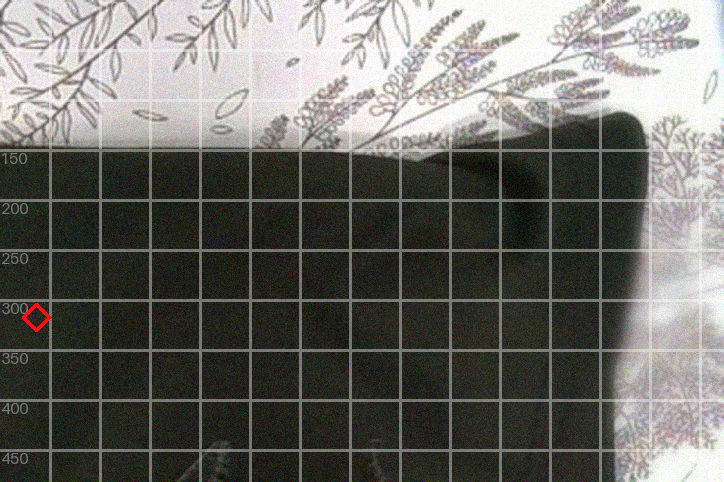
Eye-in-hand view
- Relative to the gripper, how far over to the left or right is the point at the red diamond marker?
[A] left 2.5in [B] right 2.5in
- A
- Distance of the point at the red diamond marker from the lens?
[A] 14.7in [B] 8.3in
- B
